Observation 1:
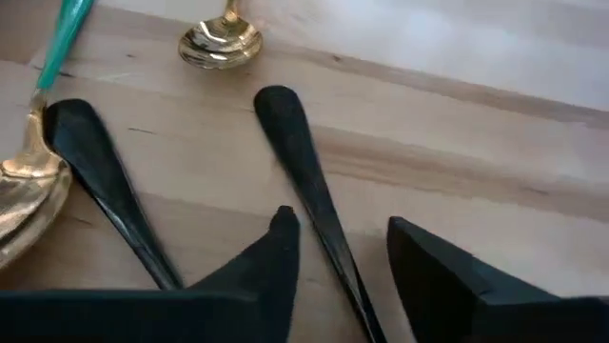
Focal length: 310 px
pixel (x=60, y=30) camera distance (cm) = 13.0
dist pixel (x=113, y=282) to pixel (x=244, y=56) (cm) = 10.0
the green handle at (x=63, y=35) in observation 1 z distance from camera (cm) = 12.9
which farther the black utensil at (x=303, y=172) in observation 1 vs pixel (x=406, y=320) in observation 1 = black utensil at (x=303, y=172) in observation 1
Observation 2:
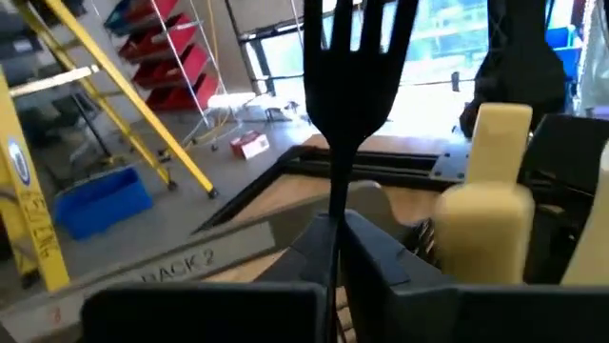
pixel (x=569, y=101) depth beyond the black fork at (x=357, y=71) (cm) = 22.8
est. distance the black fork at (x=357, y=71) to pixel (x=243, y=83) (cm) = 413.1
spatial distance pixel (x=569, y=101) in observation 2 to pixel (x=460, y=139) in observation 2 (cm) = 19.5
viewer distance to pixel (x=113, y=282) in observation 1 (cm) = 9.8
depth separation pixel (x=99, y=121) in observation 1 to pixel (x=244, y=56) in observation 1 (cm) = 2.0
